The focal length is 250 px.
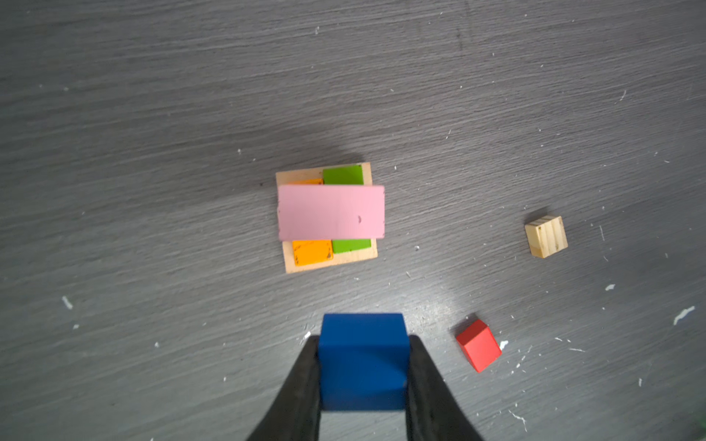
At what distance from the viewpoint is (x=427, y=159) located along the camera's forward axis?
0.224 m

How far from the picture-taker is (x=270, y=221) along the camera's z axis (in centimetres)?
20.3

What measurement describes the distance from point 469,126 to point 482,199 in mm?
64

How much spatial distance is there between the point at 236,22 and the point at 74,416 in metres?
0.304

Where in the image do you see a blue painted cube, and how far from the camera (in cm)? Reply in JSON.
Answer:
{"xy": [363, 366], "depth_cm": 7.5}

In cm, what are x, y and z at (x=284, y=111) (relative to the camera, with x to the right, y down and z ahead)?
(-6.2, -7.7, 20.1)

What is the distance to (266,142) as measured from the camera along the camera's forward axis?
200mm

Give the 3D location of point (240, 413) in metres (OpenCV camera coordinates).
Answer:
(-0.100, 0.156, 0.204)

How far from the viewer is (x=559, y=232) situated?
23.4 cm

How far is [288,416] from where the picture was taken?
0.197 ft

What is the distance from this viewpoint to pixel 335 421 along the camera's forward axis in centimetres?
21.8

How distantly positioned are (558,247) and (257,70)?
12.03 inches

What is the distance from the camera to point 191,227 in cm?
19.3

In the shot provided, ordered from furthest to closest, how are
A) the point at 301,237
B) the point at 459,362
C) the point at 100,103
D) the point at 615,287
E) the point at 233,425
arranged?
1. the point at 615,287
2. the point at 459,362
3. the point at 233,425
4. the point at 100,103
5. the point at 301,237

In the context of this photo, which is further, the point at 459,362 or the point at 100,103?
the point at 459,362

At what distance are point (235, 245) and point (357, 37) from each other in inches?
7.52

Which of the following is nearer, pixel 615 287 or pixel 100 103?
pixel 100 103

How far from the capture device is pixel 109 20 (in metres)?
0.179
